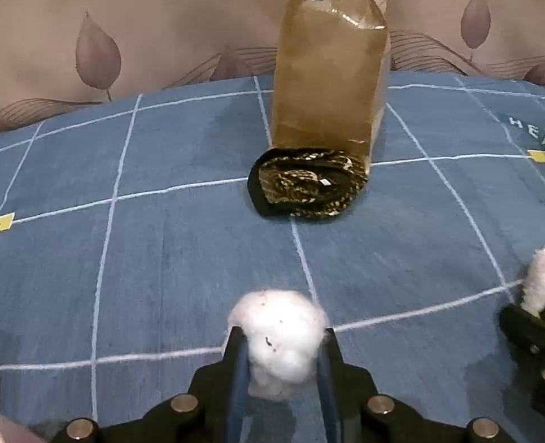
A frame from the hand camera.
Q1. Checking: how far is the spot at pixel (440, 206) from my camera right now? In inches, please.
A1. 9.0 inches or so.

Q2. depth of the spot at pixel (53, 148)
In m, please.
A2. Close to 0.289 metres.

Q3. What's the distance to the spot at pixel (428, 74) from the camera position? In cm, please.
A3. 37.0 centimetres or so.

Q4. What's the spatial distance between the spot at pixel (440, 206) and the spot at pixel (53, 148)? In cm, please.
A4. They're about 34.9 centimetres apart.

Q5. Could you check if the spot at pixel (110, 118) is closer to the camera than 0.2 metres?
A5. no

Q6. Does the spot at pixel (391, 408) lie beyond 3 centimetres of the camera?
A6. yes

